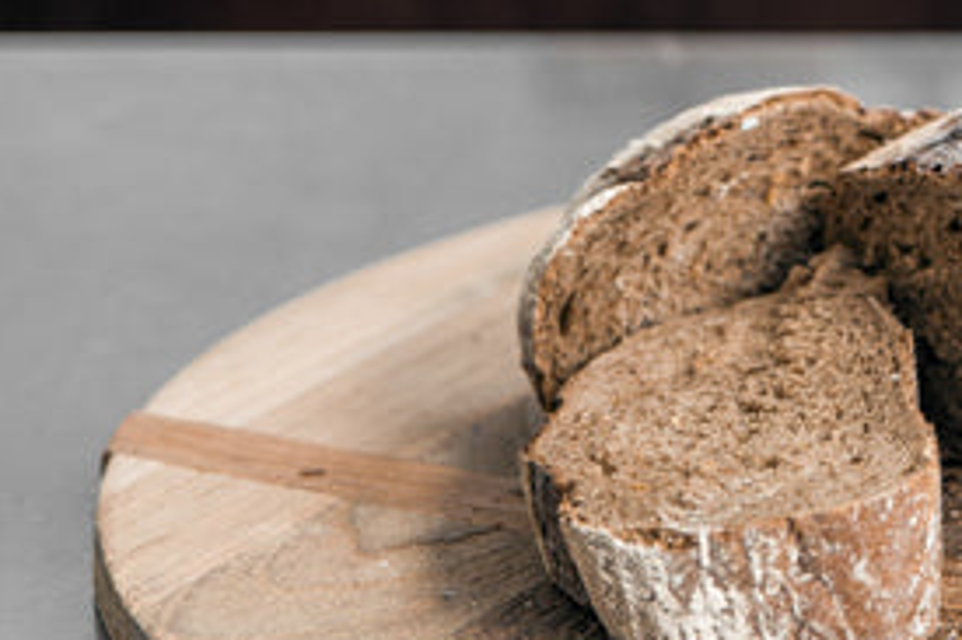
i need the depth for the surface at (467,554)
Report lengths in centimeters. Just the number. 103.8
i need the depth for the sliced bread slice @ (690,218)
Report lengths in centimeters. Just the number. 110.4
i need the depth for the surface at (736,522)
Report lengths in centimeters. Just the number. 98.4
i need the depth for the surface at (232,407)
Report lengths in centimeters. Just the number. 108.9
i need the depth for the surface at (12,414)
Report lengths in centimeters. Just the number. 111.2
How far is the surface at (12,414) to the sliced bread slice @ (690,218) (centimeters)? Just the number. 13.8
